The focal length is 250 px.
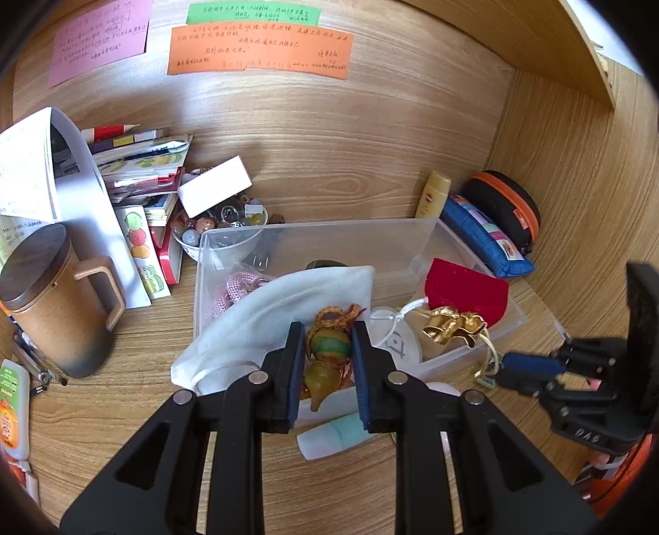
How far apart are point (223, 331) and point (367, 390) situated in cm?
6.7

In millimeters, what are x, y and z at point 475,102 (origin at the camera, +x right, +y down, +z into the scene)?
(242, -274, 305)

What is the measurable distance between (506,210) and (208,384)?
0.417 meters

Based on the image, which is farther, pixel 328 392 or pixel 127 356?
pixel 127 356

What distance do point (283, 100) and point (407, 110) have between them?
0.173 metres

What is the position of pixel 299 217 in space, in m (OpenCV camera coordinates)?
(-0.043, -0.069, 0.353)

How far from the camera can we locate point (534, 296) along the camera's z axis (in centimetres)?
32.7

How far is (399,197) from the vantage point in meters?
0.396

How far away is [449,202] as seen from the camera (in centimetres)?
37.2

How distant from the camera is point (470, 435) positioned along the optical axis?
0.050m

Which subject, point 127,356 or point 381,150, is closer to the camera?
point 127,356

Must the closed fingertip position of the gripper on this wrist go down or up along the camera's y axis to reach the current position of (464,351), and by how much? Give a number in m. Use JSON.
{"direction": "down", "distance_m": 0.022}

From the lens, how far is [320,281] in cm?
11.7

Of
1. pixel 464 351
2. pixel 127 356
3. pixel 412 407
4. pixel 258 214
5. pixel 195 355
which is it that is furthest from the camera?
pixel 258 214

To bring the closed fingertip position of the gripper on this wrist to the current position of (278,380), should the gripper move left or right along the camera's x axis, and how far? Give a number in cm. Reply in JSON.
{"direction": "left", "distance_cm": 1.7}

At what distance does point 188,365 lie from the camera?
0.099 meters

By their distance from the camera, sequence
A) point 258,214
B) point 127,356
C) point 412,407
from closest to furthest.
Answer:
1. point 412,407
2. point 127,356
3. point 258,214

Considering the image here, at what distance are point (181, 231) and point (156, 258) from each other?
39 millimetres

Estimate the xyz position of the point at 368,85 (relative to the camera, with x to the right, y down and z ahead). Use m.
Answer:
(0.049, -0.228, 0.258)

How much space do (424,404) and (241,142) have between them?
30.1 cm

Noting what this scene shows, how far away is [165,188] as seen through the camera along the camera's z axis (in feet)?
0.567

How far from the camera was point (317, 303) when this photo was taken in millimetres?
117

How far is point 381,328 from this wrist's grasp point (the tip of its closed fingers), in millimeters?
63

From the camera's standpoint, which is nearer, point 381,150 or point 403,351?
point 403,351

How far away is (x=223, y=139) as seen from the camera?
0.814ft

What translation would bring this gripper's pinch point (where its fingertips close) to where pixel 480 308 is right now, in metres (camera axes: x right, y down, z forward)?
(0.111, -0.003, 0.031)

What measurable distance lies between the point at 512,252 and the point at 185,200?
420mm
